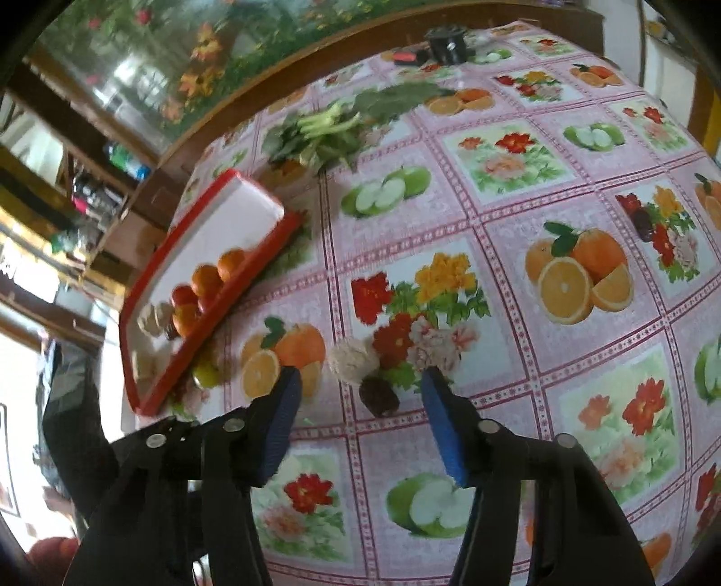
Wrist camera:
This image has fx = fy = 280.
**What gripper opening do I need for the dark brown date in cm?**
2.1 centimetres

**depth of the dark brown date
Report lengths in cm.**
15.8 centimetres

